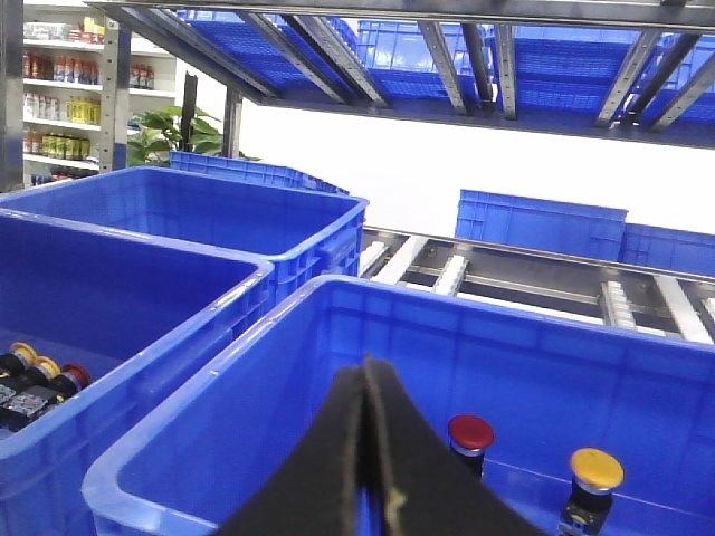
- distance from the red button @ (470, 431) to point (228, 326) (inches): 8
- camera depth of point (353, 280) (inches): 20
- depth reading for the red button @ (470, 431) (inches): 17
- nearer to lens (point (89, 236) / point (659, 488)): point (659, 488)
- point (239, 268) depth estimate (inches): 21
